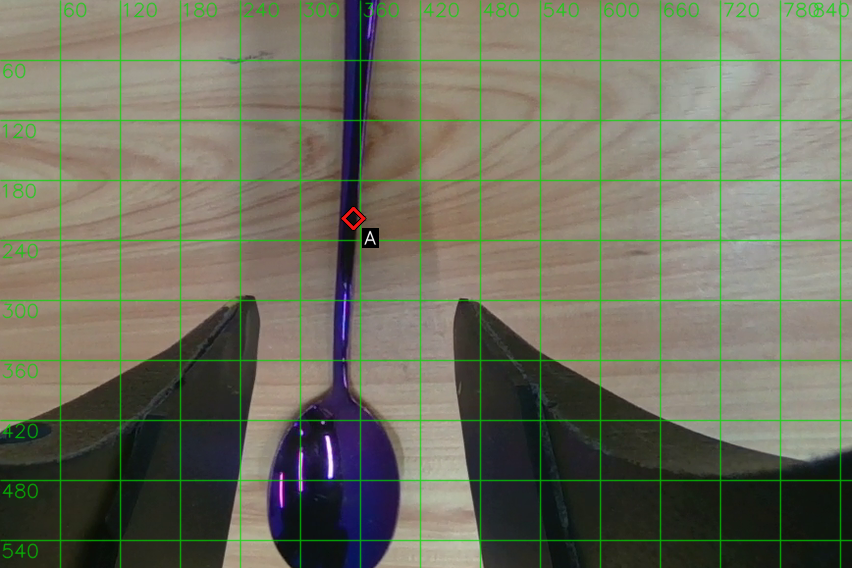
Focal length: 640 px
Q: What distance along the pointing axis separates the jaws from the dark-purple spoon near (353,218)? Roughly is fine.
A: 29 millimetres
